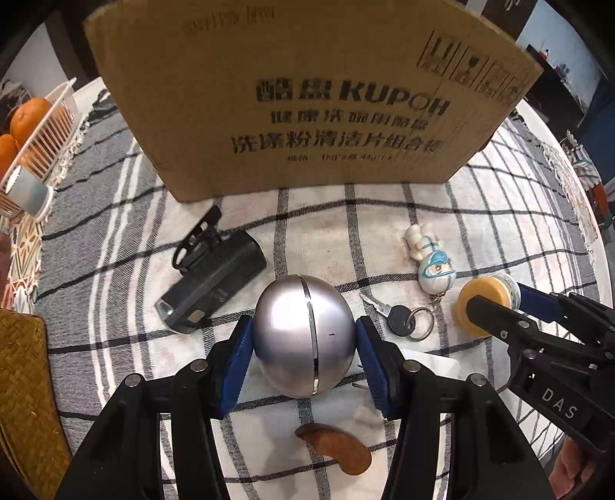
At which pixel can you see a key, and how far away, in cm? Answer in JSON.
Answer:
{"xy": [400, 319], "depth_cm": 14.5}

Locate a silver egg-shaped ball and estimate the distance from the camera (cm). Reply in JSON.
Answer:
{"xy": [292, 319], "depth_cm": 10.1}

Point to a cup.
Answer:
[31, 196]

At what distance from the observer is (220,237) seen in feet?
0.50

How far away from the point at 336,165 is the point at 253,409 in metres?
0.17

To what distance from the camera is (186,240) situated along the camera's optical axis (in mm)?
140

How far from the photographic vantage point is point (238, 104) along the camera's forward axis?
8.6 centimetres

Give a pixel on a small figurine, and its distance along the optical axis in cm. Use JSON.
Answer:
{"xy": [432, 262], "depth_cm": 13.9}

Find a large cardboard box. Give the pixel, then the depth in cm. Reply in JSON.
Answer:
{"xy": [308, 96], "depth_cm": 8.9}

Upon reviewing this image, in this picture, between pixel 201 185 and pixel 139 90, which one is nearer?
pixel 139 90

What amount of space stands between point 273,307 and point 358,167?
0.11 meters

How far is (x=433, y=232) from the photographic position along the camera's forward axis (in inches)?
6.16

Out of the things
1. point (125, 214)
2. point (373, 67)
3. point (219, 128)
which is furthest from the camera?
point (125, 214)

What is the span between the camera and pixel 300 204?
6.60 inches

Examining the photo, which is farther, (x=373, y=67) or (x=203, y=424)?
(x=373, y=67)

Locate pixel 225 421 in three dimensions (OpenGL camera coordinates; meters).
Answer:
(-0.051, -0.102, -0.120)

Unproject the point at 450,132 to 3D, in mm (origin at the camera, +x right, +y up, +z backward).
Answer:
(94, 83, -114)

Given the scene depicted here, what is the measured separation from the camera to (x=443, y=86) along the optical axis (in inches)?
3.12

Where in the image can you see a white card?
(434, 364)

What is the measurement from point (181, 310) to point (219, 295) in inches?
0.97

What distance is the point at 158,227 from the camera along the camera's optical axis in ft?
0.50

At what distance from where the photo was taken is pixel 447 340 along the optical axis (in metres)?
0.15

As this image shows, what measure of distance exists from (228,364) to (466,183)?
25.7 cm
